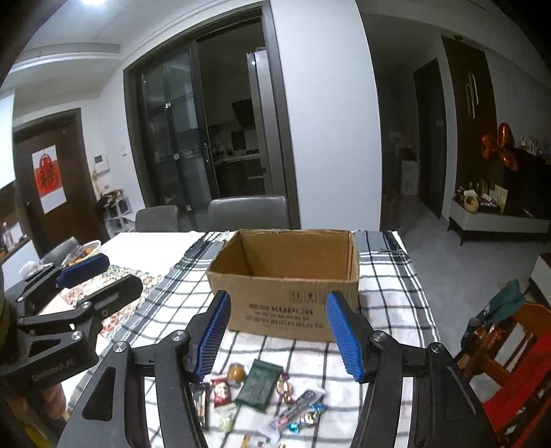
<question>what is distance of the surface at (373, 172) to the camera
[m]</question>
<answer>1.27 metres</answer>
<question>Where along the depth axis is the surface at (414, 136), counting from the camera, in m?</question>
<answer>2.60 metres</answer>
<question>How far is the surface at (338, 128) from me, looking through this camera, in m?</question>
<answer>1.19 metres</answer>
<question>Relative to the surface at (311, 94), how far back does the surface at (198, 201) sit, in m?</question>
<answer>0.74 metres</answer>
